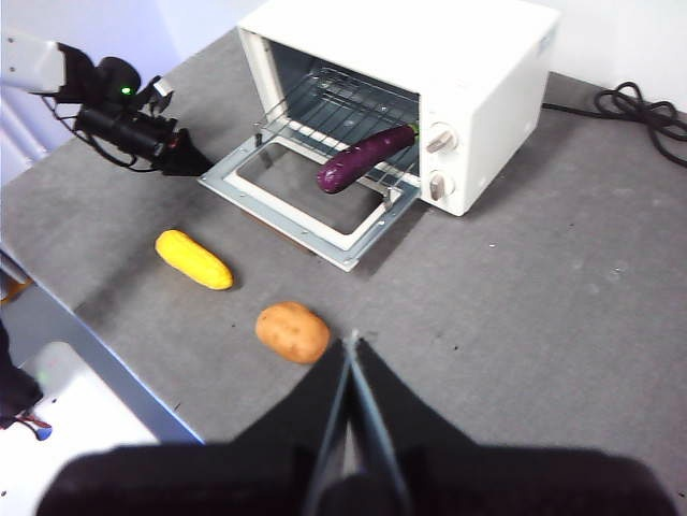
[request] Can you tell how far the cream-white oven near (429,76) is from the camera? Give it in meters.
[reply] 0.534
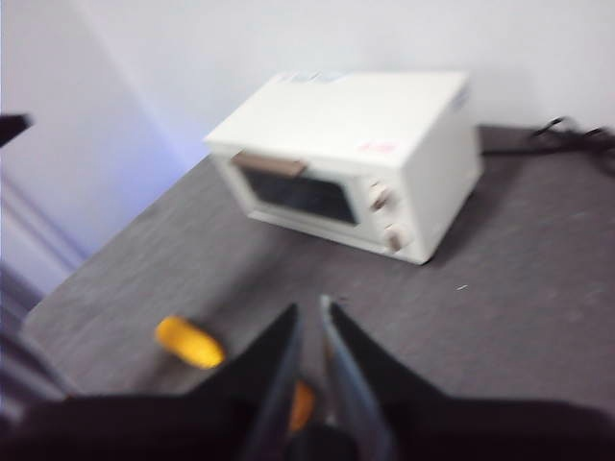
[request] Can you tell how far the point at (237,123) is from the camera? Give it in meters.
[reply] 0.691
